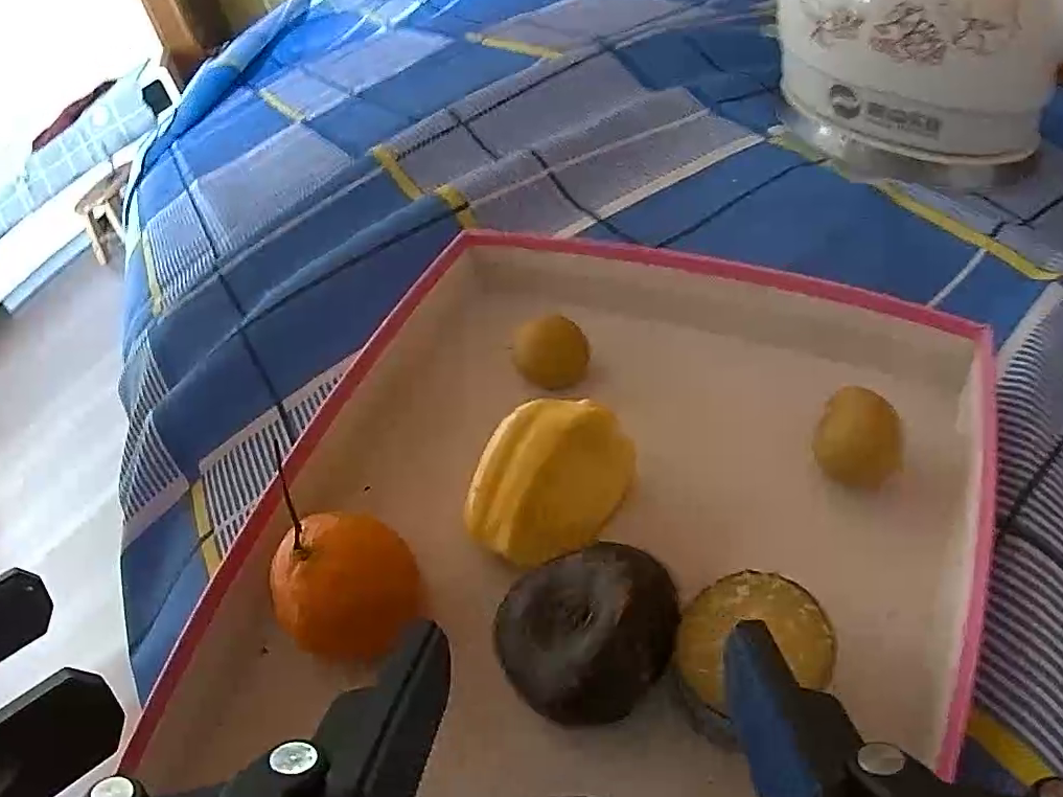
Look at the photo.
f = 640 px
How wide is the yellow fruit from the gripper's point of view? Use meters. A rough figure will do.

0.04 meters

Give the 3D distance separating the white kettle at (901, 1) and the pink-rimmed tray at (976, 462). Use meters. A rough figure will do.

0.20 meters

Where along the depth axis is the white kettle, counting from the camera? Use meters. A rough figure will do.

0.19 meters

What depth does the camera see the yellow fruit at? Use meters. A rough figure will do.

0.17 meters

